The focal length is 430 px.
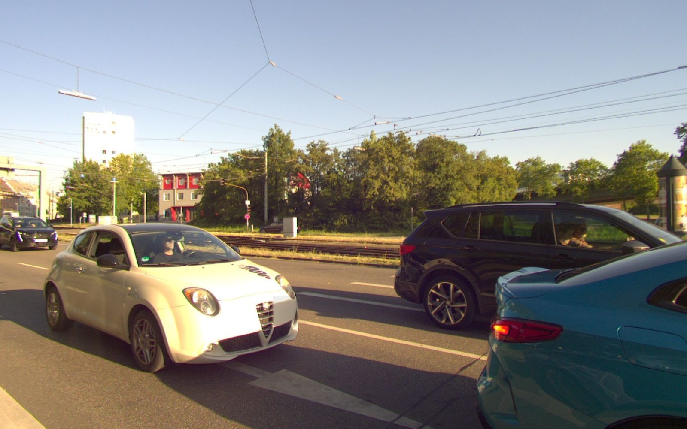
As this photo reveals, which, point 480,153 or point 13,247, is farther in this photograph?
point 480,153

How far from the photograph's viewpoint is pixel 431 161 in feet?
162

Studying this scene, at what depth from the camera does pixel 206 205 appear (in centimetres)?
6957

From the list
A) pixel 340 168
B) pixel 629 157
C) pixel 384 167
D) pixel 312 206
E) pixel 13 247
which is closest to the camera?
pixel 13 247

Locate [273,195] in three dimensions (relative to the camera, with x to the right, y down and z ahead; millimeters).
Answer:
(-10370, -2728, 62531)

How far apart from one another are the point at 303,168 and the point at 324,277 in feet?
144

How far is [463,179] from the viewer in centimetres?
4959

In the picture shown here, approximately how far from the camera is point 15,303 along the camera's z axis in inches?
296

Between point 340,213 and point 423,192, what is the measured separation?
10960mm

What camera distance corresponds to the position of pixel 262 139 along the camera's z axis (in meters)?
62.1

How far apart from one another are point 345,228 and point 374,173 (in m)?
7.16

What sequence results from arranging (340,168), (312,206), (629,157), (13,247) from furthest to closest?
(629,157), (312,206), (340,168), (13,247)

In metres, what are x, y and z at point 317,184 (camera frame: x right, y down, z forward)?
(-3.50, -3.87, 56.61)

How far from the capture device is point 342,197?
52.3 metres

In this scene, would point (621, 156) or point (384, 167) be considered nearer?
point (384, 167)

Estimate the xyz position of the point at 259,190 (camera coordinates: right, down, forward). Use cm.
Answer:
(-1236, -351, 6265)

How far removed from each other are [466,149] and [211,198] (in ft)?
142

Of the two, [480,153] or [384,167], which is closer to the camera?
[384,167]

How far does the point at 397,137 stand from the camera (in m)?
48.0

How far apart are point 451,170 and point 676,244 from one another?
153ft

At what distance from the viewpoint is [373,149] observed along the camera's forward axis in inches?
1853

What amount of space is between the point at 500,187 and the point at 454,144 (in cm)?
1577

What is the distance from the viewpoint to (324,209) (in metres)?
54.5
